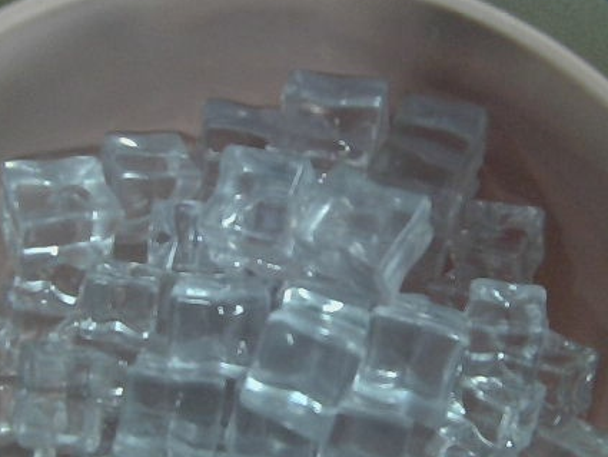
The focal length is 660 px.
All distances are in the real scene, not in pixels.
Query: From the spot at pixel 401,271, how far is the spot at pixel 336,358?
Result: ~1.0 inches.
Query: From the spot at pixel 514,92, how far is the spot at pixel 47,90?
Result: ~3.8 inches.
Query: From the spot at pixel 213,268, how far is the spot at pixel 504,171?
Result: ~2.9 inches.
